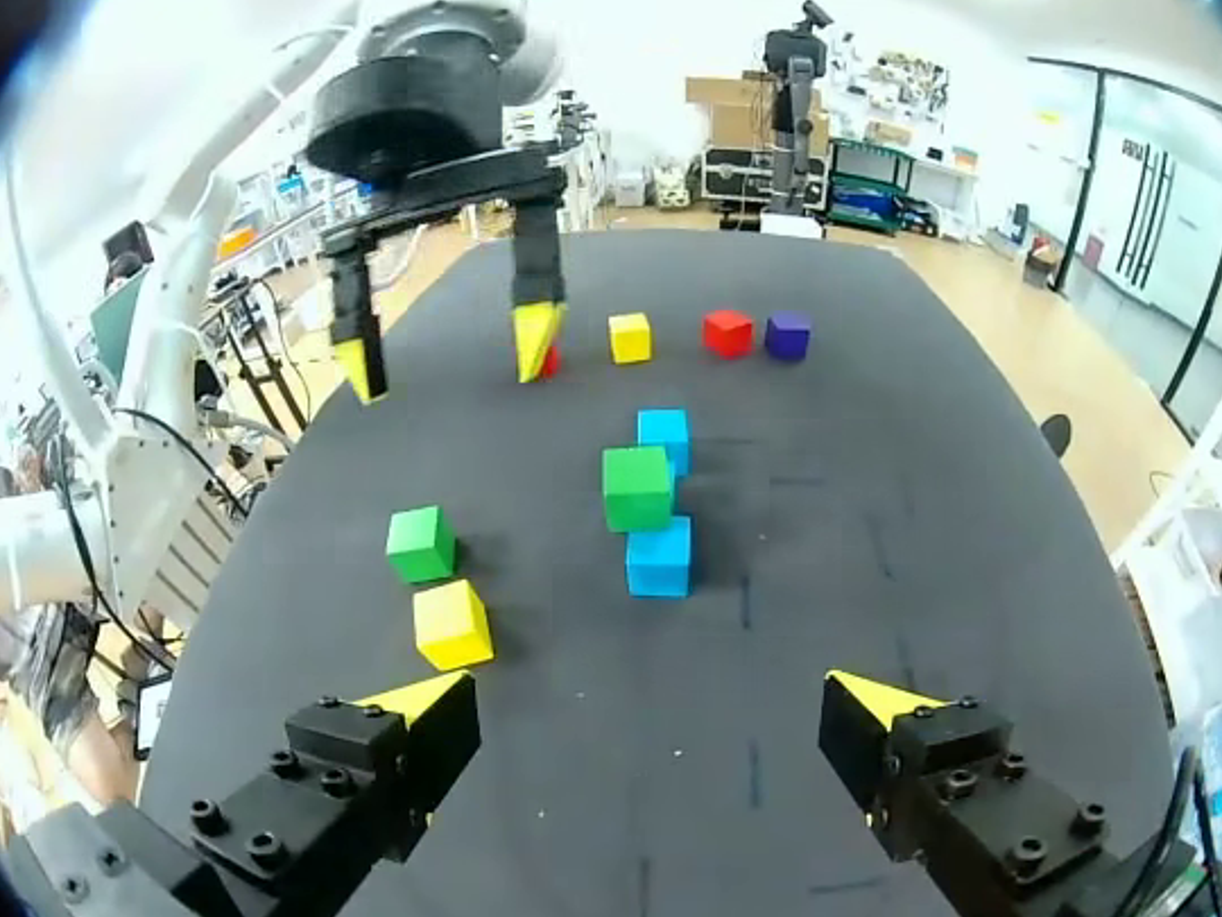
Facing the camera, which way do I nudge the yellow cube @ (453, 630) so it gets nearer the blue cube @ (659, 555), my left or right? -> left
If this photo were printed on thin paper and viewed through the back against a light, would the blue cube @ (659, 555) appear to the right or left of the yellow cube @ (453, 630)? -> left
